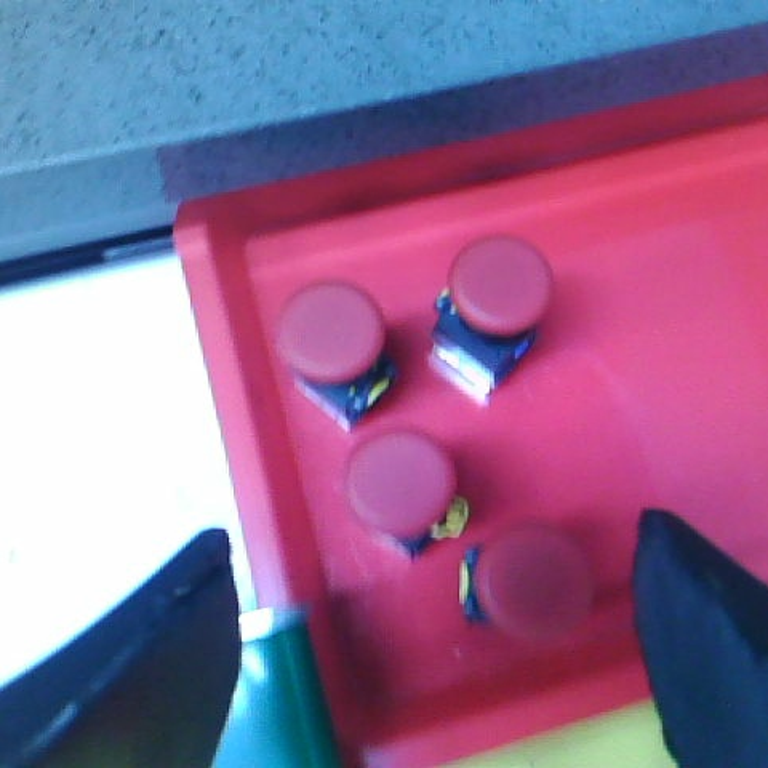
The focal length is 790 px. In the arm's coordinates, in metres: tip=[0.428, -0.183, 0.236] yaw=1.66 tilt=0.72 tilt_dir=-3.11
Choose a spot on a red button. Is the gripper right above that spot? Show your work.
Red button: pixel (332, 324)
Spot straight below the gripper: (424, 635)
Error right in the image ~ -0.031 m
Error up in the image ~ 0.099 m
Image right, in the arm's axes = (cos(yaw), sin(yaw)) = (cos(1.66), sin(1.66)) = (-0.089, 0.996)
Image up, in the arm's axes = (-sin(yaw), cos(yaw)) = (-0.996, -0.089)
Move = error right * image right + error up * image up = -0.031 * (-0.089, 0.996) + 0.099 * (-0.996, -0.089) = (-0.096, -0.040) m
New position = tip + move = (0.428, -0.183) + (-0.096, -0.040) = (0.332, -0.223) m
Distance to move = sqrt((-0.096)**2 + (-0.040)**2) = 0.104 m
Lined up (within 0.02 m)? 0.104 >= 0.02, so no
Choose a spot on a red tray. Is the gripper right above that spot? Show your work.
Red tray: pixel (733, 368)
Spot straight below the gripper: (424, 635)
Error right in the image ~ 0.140 m
Error up in the image ~ 0.111 m
Image right, in the arm's axes = (cos(yaw), sin(yaw)) = (cos(1.66), sin(1.66)) = (-0.089, 0.996)
Image up, in the arm's axes = (-sin(yaw), cos(yaw)) = (-0.996, -0.089)
Move = error right * image right + error up * image up = 0.140 * (-0.089, 0.996) + 0.111 * (-0.996, -0.089) = (-0.123, 0.130) m
New position = tip + move = (0.428, -0.183) + (-0.123, 0.130) = (0.305, -0.053) m
Distance to move = sqrt((-0.123)**2 + 0.130**2) = 0.179 m
Lined up (within 0.02 m)? 0.179 >= 0.02, so no
